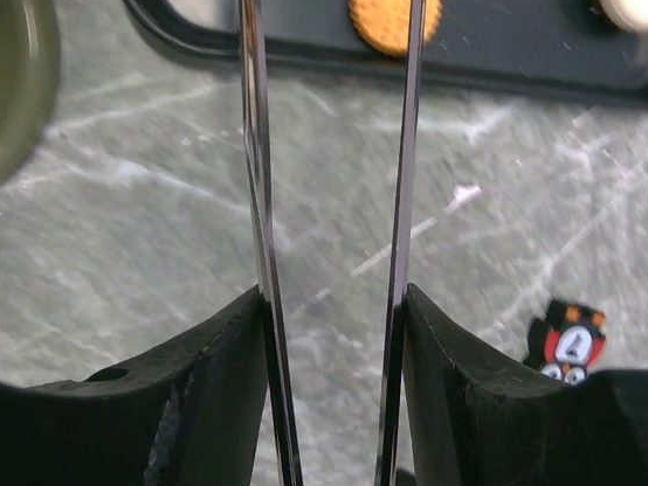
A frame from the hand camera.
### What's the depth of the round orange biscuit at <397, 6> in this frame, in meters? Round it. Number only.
0.23

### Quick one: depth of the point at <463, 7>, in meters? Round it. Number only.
0.25

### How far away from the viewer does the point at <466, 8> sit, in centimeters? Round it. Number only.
25

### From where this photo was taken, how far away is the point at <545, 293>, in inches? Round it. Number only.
12

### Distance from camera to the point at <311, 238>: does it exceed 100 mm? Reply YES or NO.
YES

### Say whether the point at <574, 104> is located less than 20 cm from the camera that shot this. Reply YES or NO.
NO

